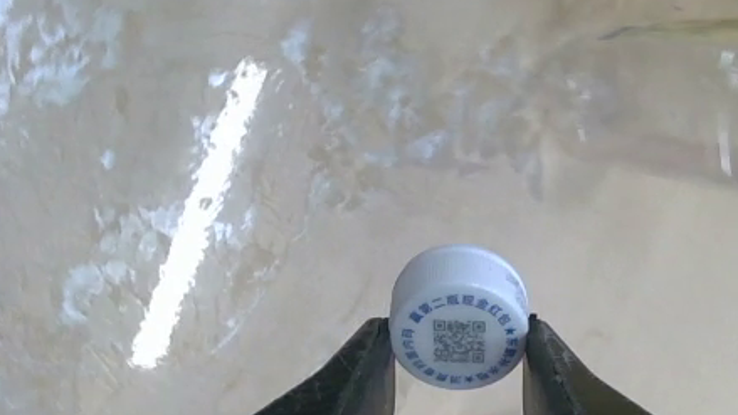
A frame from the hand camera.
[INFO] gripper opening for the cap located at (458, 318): 1.1 in
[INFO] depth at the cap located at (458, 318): 5.2 in
